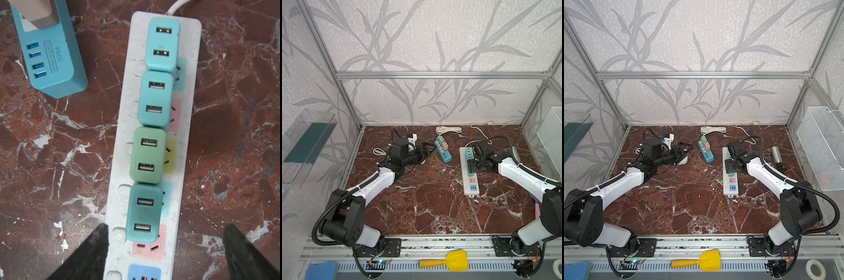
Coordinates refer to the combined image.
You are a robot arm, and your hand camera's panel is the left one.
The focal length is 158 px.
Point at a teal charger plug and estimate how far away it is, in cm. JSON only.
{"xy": [144, 213], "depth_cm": 12.1}
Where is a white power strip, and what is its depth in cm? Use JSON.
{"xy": [182, 169], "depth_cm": 16.8}
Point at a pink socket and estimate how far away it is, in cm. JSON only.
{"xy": [149, 247], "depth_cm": 16.6}
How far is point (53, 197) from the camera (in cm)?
19.8
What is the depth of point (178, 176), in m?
0.168
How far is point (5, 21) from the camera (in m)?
0.206
